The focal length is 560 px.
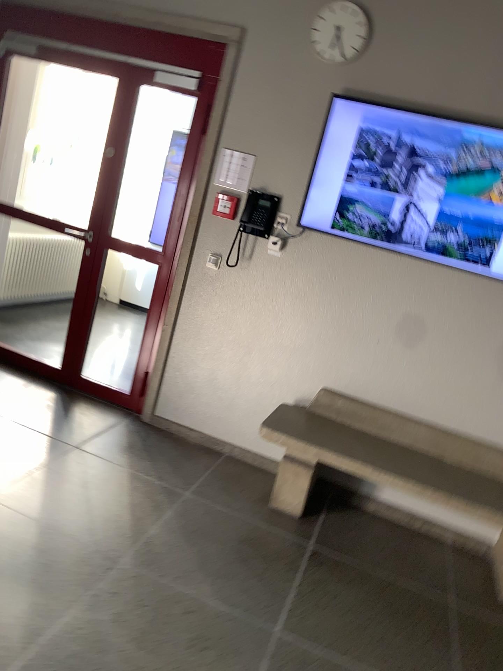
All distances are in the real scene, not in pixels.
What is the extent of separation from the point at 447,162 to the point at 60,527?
2567mm

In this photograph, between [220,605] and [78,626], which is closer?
[78,626]

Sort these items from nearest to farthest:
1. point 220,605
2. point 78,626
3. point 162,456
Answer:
point 78,626
point 220,605
point 162,456

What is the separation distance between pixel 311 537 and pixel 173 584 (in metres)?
0.90

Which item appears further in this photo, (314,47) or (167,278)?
(167,278)

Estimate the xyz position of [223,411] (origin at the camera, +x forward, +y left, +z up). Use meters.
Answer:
(3.54, 0.19, -0.49)

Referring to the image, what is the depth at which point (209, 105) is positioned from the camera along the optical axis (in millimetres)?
3311

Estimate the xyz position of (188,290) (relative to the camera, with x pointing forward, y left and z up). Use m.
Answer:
(3.51, 0.40, 0.27)

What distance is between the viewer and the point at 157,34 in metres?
3.39

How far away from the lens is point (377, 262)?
3.14m

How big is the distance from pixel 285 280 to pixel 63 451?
1.58 metres

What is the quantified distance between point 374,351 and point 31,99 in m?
3.34

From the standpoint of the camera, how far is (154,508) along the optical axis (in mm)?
2734

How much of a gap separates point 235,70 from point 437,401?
221 cm

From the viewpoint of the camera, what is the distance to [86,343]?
13.5ft

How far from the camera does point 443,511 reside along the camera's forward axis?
2.70m

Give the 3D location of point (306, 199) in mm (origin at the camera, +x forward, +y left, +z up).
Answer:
(3205, -308, 768)

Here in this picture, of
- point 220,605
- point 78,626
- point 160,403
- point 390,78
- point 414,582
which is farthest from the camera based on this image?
point 160,403

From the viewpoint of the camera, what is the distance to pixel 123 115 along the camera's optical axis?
353cm

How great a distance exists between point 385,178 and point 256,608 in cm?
219

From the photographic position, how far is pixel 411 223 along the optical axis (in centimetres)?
300

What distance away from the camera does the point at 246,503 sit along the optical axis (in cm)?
303

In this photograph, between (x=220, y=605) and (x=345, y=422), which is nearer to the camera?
(x=220, y=605)
